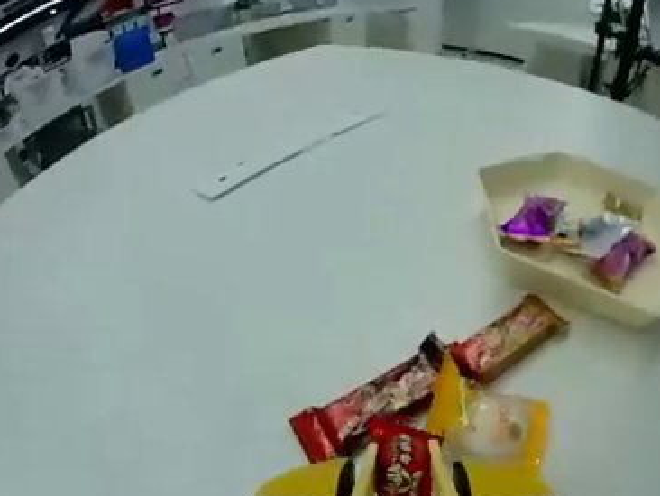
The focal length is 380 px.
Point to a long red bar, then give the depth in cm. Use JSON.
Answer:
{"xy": [372, 404], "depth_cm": 18.0}

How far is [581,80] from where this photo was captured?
163.7 cm

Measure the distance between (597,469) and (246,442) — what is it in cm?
19.2

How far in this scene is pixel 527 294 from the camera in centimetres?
22.9

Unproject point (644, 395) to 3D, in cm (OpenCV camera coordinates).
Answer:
(18.7, 8.5, 15.8)

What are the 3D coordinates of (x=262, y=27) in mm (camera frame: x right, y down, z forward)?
(-561, -1630, 2464)

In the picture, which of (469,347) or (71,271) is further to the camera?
(71,271)

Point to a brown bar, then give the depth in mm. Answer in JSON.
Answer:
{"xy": [507, 336], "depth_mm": 199}

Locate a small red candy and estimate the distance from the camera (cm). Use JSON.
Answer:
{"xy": [406, 478], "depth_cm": 10.2}

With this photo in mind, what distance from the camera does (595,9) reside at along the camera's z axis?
280.4 centimetres

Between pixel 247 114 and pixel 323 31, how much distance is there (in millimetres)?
2605

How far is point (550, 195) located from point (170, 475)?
0.383 meters

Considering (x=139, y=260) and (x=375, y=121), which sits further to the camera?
(x=375, y=121)

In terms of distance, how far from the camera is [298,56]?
1015 mm

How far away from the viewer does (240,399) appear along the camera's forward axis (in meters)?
0.208

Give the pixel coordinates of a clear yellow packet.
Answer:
(505, 428)

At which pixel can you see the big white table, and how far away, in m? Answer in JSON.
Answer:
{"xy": [118, 305], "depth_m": 0.292}

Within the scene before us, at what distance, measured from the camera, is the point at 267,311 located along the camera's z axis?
0.261 meters

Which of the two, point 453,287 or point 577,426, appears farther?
point 453,287

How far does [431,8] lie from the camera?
12.329 ft

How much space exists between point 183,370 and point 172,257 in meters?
0.130

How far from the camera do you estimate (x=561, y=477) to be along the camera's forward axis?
0.139 m
